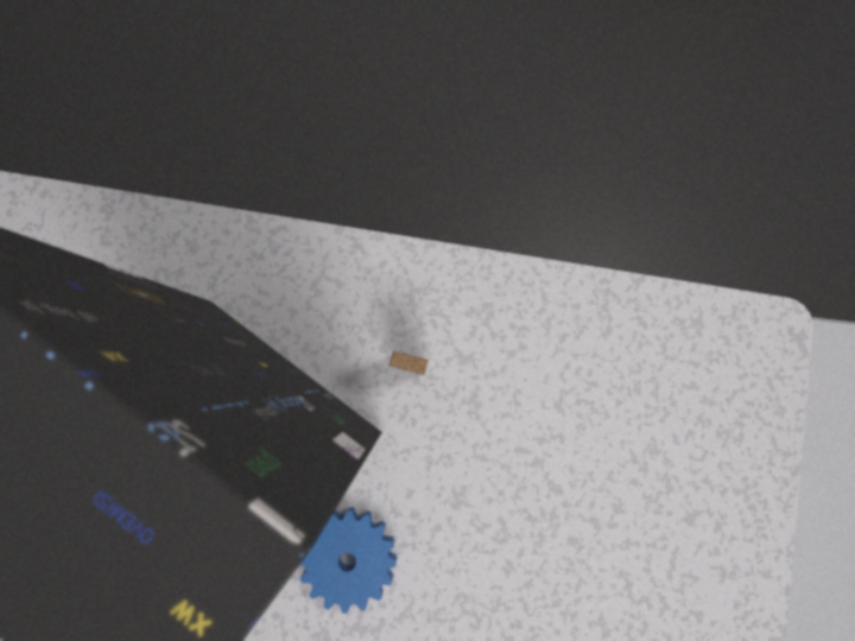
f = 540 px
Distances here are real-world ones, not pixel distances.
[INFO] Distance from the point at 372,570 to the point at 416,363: 12.2 cm
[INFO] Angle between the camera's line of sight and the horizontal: 84°
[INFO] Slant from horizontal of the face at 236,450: 90°
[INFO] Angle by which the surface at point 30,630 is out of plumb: 90°
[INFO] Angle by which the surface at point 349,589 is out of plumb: 90°
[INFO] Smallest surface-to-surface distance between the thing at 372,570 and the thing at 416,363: 8.3 cm
